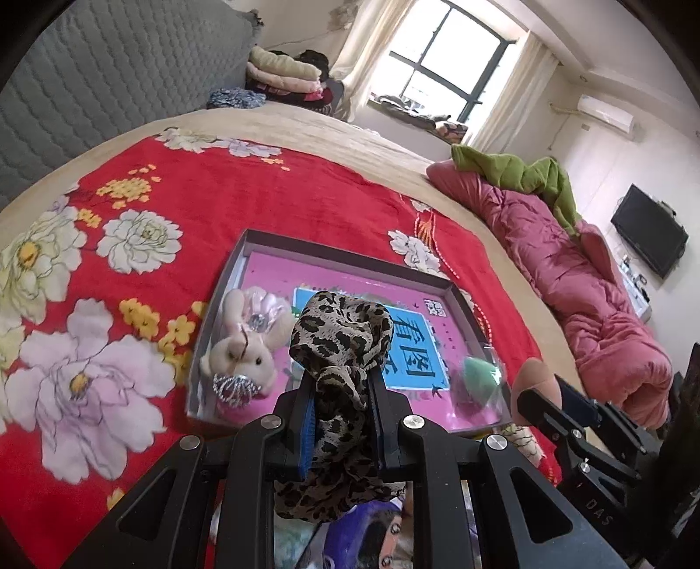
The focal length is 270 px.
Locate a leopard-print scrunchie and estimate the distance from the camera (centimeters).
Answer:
[344,332], 11.1 centimeters

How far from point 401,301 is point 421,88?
3601 mm

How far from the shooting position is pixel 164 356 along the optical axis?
17.9 cm

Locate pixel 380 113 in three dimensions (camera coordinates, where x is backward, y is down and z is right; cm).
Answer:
(-226.1, -190.6, 35.8)

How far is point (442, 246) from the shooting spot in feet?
1.747

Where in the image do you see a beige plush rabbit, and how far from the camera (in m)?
(240, 350), 0.169 m

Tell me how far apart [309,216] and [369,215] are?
5.15 inches

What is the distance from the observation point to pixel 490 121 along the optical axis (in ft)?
7.089

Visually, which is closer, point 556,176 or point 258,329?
point 258,329

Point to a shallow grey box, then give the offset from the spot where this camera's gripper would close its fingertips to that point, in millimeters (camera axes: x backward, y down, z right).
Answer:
(348,257), offset (-206, -89, 4)

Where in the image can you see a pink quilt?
(590, 298)

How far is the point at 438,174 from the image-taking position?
986 millimetres

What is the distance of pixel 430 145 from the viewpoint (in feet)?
8.187

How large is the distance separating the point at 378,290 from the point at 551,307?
0.669m

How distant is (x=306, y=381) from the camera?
103 mm

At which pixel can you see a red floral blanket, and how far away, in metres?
(262, 192), 0.396 metres

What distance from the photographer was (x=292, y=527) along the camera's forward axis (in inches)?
4.46

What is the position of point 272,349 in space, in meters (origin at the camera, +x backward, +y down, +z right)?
(-0.200, 0.038, -0.056)

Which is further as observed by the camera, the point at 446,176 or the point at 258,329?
the point at 446,176

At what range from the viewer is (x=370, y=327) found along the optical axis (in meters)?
0.123

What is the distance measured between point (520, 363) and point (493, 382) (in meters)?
0.174
